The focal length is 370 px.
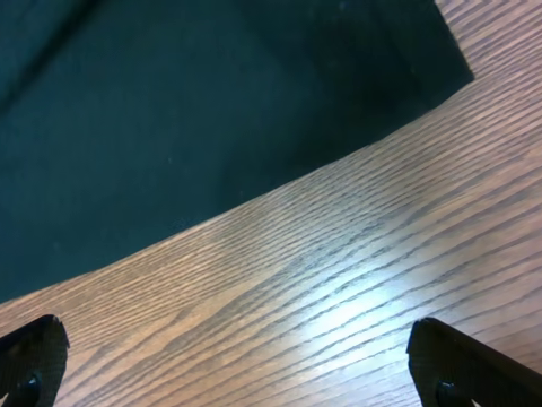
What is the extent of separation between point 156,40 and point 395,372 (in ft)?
0.76

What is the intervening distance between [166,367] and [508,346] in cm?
21.0

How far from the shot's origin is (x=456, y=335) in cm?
8.3

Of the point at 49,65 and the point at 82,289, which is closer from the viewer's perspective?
the point at 49,65

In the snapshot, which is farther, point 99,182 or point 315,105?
point 99,182

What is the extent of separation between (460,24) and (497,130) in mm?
52

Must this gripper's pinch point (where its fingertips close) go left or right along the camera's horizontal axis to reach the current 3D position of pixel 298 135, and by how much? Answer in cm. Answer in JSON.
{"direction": "right", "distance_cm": 2.3}

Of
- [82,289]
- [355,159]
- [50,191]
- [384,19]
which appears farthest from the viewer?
[82,289]

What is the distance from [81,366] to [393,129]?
267 mm

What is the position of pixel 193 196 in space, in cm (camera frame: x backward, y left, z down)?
(-20.8, 4.5, -0.4)

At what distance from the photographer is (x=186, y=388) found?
253 mm

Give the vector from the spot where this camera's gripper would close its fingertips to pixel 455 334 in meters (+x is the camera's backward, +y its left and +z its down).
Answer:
(0.011, -0.049, -0.006)

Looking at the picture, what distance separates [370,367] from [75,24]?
0.26 m

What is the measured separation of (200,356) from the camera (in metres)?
0.24

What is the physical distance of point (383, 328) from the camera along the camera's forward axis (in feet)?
0.72

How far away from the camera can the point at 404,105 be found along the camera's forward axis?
0.18 metres

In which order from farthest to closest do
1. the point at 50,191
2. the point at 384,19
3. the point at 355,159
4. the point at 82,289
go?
the point at 82,289 > the point at 50,191 > the point at 355,159 > the point at 384,19

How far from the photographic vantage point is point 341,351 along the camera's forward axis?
0.746 ft

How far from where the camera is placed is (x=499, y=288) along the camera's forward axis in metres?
0.20

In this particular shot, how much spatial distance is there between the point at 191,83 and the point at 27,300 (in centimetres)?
19.8

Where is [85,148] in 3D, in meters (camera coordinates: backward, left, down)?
(-0.205, 0.109, -0.032)

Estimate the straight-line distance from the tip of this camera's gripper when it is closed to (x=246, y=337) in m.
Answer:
0.15

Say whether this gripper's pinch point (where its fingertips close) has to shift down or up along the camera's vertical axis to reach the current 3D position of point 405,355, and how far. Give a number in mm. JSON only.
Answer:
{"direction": "down", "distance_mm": 55}

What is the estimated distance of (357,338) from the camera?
22.3 cm

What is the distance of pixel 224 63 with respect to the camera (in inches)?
7.23

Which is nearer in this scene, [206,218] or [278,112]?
[278,112]

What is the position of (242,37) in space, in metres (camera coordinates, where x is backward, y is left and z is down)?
(-0.179, 0.014, -0.081)
